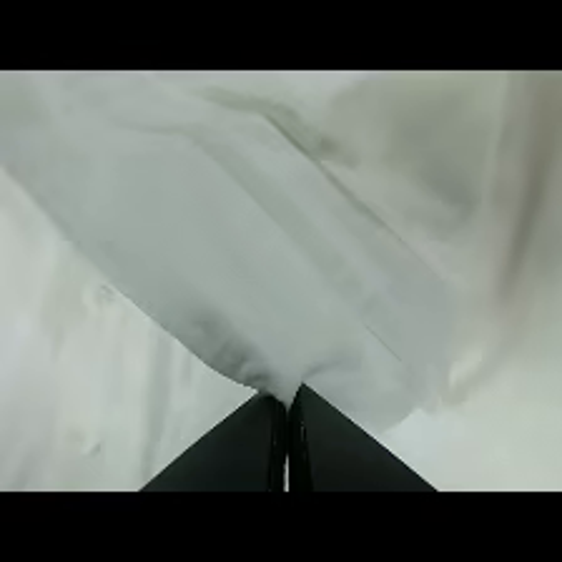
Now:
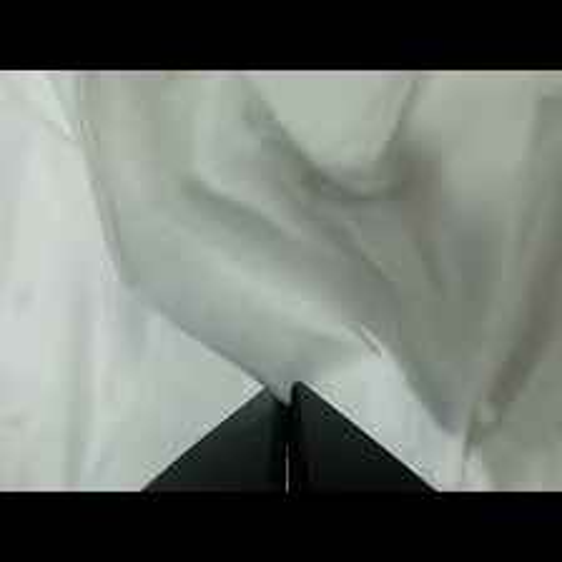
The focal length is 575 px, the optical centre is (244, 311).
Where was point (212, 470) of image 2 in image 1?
on the gripper
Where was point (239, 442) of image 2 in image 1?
on the gripper
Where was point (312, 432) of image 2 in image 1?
on the gripper
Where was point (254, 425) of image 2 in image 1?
on the gripper
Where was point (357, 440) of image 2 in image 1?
on the gripper
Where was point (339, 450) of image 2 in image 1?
on the gripper
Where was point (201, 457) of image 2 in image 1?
on the gripper
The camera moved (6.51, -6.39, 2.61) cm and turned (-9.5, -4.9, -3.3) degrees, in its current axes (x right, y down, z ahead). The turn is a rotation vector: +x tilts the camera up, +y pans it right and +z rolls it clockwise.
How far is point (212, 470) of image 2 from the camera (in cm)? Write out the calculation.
In image 1: it moves with the camera, so can't triangulate
Depth by eye ≈ 10.7 cm
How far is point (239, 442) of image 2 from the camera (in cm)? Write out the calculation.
In image 1: it moves with the camera, so can't triangulate
Depth by eye ≈ 12.0 cm
